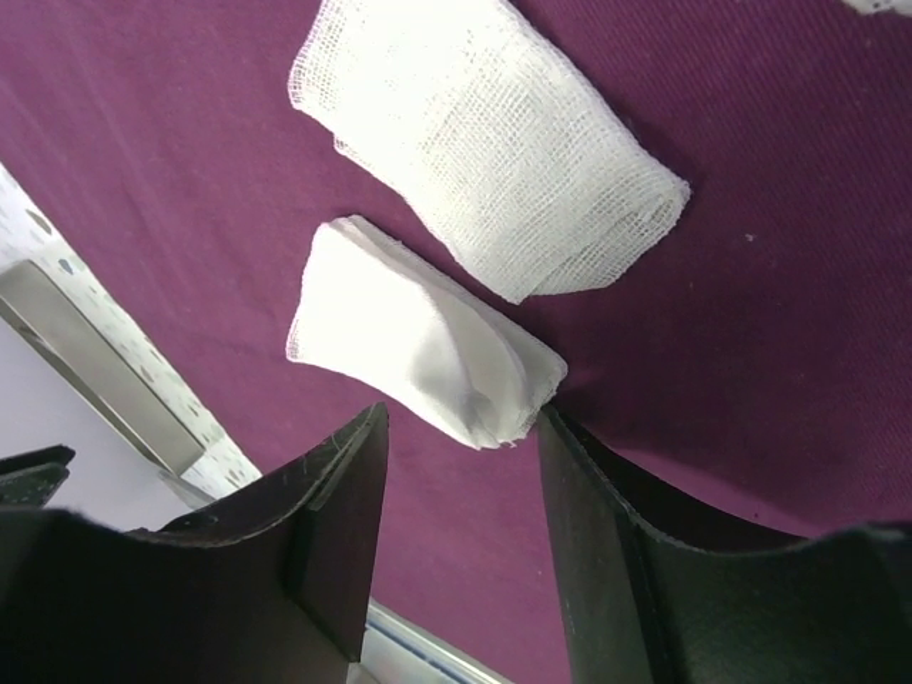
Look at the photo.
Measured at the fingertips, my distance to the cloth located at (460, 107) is 3 in.
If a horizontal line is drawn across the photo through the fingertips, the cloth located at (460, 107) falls above it.
